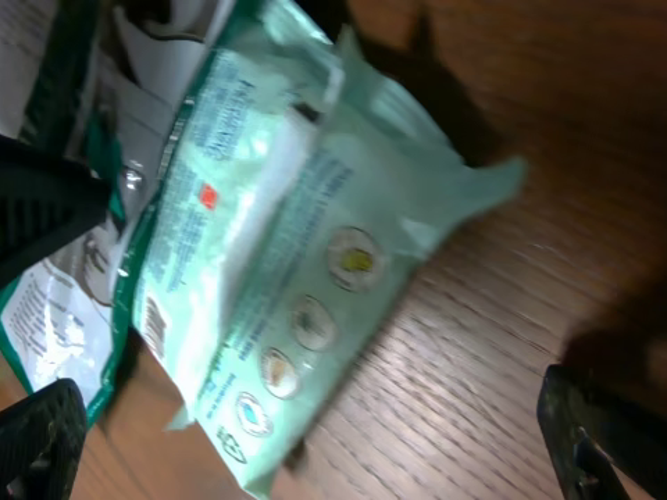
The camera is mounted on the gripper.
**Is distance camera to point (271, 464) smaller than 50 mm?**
No

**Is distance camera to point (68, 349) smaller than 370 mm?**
Yes

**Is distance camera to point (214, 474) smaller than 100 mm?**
No

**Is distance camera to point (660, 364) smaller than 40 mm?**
No

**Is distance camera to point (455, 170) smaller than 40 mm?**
No

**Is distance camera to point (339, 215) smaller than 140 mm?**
Yes

